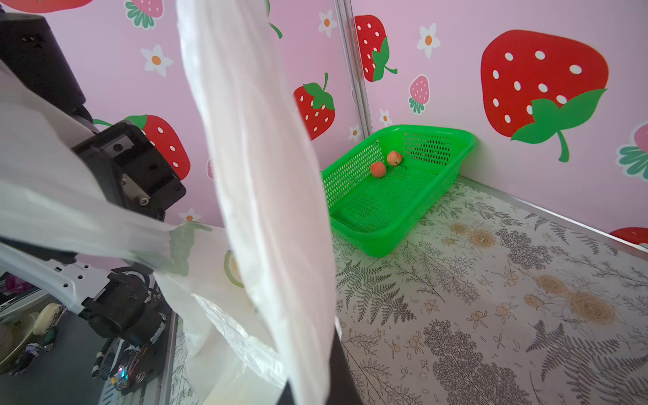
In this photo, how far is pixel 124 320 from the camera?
1.353ft

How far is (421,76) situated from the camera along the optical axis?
56.7 cm

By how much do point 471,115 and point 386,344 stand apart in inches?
18.28

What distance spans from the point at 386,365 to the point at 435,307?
0.363 feet

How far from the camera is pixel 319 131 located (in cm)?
80.3

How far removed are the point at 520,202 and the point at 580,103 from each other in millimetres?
182

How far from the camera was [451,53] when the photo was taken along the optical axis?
0.47m

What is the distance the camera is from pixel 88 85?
0.53 meters

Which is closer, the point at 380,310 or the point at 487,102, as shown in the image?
the point at 380,310

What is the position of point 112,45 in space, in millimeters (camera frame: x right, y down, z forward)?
(-474, -324, 516)

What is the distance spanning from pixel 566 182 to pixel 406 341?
1.237 ft

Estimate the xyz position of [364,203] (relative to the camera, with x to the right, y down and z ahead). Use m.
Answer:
(0.115, 0.016, 0.589)

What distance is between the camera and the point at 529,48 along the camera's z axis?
0.36 m

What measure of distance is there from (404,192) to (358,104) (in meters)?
0.39

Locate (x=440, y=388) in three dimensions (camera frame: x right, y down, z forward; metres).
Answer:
(0.150, 0.223, 0.282)

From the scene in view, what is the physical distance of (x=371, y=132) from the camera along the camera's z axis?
0.86 metres

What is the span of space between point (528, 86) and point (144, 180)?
560 mm

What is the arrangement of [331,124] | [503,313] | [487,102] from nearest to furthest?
[503,313]
[487,102]
[331,124]

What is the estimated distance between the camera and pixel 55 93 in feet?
0.58

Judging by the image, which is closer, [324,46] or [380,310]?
[380,310]

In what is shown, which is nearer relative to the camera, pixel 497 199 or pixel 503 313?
pixel 503 313

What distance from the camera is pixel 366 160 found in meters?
0.65

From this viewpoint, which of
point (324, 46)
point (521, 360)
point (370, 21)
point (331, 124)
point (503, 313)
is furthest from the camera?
point (331, 124)
